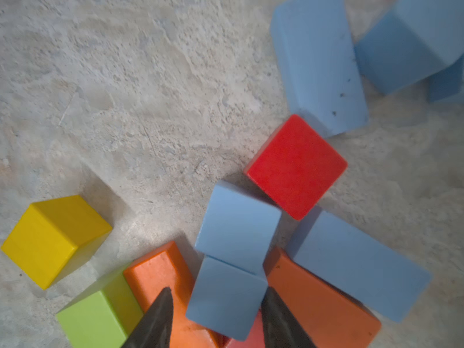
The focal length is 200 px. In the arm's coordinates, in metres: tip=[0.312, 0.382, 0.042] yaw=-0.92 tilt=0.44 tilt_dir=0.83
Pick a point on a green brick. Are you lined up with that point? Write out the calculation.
Green brick: pixel (98, 319)
Going straight down, the gripper lands at: (218, 296)
Offset right in the picture: about -0.062 m
Offset up in the picture: about -0.015 m
Picture right, in the arm's axes = (cos(yaw), sin(yaw)) = (cos(-0.92), sin(-0.92)) = (0.606, -0.796)
Picture up, in the arm's axes = (-sin(yaw), cos(yaw)) = (0.796, 0.606)
Move = offset right * picture right + offset up * picture up = -0.062 * (0.606, -0.796) + (-0.015) * (0.796, 0.606) = (-0.050, 0.040) m
Goal = tip + move = (0.312, 0.382) + (-0.050, 0.040) = (0.262, 0.422) m
Length of the move = sqrt((-0.050)^2 + 0.040^2) = 0.064 m
Lined up (within 0.02 m)? 0.064 >= 0.02, so no
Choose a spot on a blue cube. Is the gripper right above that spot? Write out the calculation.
Blue cube: pixel (330, 248)
Going straight down, the gripper lands at: (218, 296)
Offset right in the picture: about 0.058 m
Offset up in the picture: about 0.020 m
Picture right, in the arm's axes = (cos(yaw), sin(yaw)) = (cos(-0.92), sin(-0.92)) = (0.606, -0.796)
Picture up, in the arm's axes = (-sin(yaw), cos(yaw)) = (0.796, 0.606)
Move = offset right * picture right + offset up * picture up = 0.058 * (0.606, -0.796) + 0.020 * (0.796, 0.606) = (0.051, -0.034) m
Goal = tip + move = (0.312, 0.382) + (0.051, -0.034) = (0.363, 0.348) m
Length of the move = sqrt(0.051^2 + (-0.034)^2) = 0.061 m
Lined up (within 0.02 m)? 0.061 >= 0.02, so no
